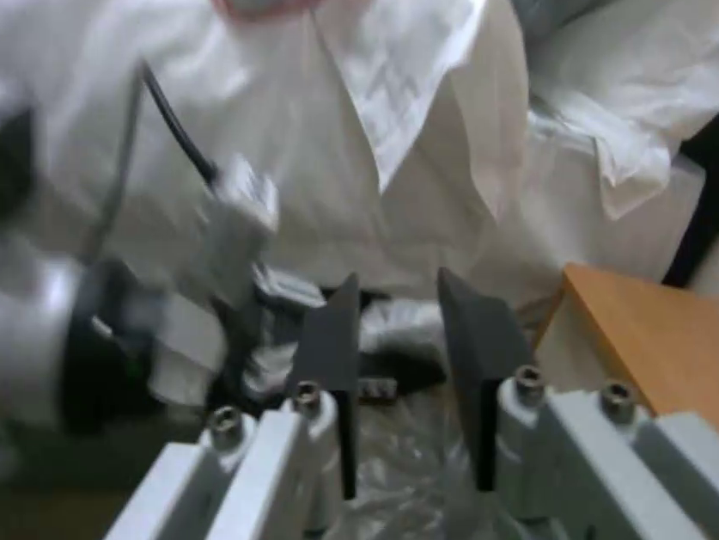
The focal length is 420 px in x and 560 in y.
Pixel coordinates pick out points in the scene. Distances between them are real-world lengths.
Q: Measure how far pixel (181, 108) and pixel (568, 5) are from each other.
A: ~18.7 inches
Q: Let me know the depth of pixel (226, 144).
A: Looks like 14.9 inches.
Q: Looking at this photo, what's the depth of pixel (181, 108)?
A: Roughly 14.2 inches from the viewpoint.
Q: Which is the closer of the two, pixel (480, 69) or pixel (401, 270)?
A: That would be pixel (480, 69).
Q: What's the range from the camera to pixel (568, 5)?
A: Looks like 20.5 inches.
Q: Please compare pixel (693, 179) and pixel (282, 90) and say which is nearer to the camera.
A: Pixel (282, 90) is the nearer one.
